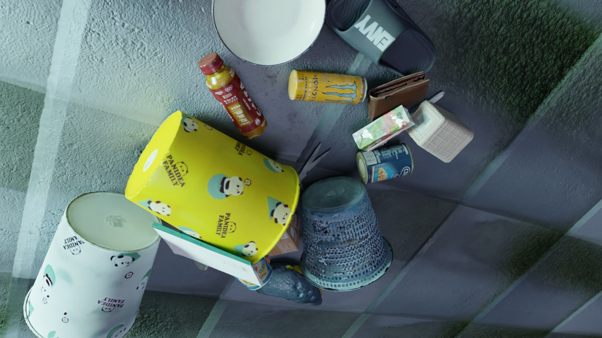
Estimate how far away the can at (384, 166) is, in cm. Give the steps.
Edge pixels: (357, 168), (412, 158)
True size: about 12.8 cm
Size in the image = sqrt((412 - 357)^2 + (168 - 158)^2) = 56 px
Focal length: about 430 px
Distance = focal length * true size / size in the image = 430 * 12.8 / 56 = 98.3 cm
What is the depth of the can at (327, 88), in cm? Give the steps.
Edge pixels: (288, 84), (366, 90)
True size: about 15.2 cm
Size in the image = sqrt((366 - 288)^2 + (90 - 84)^2) = 78 px
Distance = focal length * true size / size in the image = 430 * 15.2 / 78 = 83.8 cm
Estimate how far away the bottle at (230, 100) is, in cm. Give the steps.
Edge pixels: (205, 55), (260, 135)
True size: about 18.1 cm
Size in the image = sqrt((260 - 205)^2 + (135 - 55)^2) = 97 px
Distance = focal length * true size / size in the image = 430 * 18.1 / 97 = 80.2 cm
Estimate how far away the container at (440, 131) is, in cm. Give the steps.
Edge pixels: (412, 113), (460, 152)
True size: about 13.4 cm
Size in the image = sqrt((460 - 412)^2 + (152 - 113)^2) = 62 px
Distance = focal length * true size / size in the image = 430 * 13.4 / 62 = 92.9 cm
